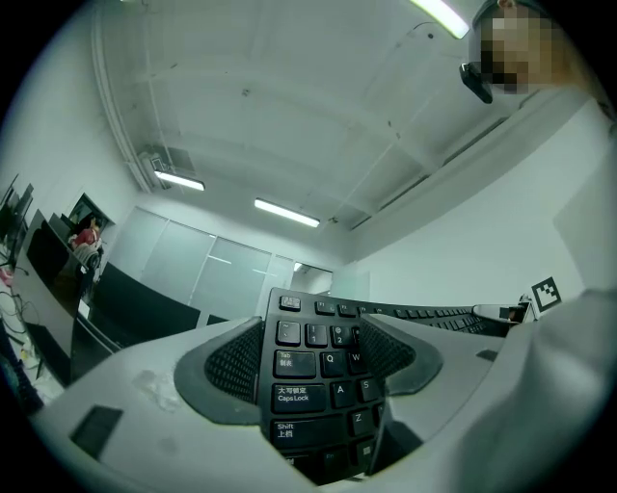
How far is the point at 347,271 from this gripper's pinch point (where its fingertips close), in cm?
303.6

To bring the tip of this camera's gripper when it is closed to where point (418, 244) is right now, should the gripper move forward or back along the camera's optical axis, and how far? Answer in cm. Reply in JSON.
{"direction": "forward", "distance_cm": 161.1}

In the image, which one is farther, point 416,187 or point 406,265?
point 416,187

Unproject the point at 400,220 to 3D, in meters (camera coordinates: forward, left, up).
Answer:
(2.377, -1.609, 0.452)

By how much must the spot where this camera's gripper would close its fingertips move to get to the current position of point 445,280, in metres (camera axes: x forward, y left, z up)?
(1.107, -1.441, -0.335)

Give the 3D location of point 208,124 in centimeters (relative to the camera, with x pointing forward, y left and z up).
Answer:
(176.9, 178.7, 209.7)

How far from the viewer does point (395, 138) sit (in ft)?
4.229

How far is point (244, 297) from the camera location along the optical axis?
2.406 metres

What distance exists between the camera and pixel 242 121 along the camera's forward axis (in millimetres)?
1770

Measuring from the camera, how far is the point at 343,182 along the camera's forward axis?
8.646ft

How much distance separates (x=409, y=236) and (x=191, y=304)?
3723mm

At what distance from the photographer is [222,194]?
2.993m

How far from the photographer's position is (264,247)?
2922 millimetres

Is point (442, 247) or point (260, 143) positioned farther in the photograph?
point (260, 143)

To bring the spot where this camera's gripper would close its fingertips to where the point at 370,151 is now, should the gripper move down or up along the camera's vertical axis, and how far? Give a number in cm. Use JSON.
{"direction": "up", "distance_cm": 151.3}

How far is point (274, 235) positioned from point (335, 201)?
1536 mm

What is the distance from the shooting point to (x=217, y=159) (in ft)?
8.045

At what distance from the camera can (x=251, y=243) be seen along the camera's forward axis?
2856mm

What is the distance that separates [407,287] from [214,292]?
3.052m

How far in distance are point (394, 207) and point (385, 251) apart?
987mm

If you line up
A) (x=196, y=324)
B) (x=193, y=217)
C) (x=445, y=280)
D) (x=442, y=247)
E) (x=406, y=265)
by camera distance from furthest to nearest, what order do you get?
(x=193, y=217) > (x=406, y=265) > (x=442, y=247) > (x=445, y=280) > (x=196, y=324)

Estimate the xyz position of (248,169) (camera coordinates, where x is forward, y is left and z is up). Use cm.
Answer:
(266.2, 130.4, 154.8)

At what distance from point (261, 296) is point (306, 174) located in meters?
2.411

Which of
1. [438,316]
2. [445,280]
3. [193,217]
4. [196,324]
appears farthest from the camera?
[193,217]

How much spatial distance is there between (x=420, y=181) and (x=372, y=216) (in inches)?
50.04

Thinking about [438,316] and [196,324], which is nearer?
[438,316]

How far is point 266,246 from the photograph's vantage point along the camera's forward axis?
296.1cm
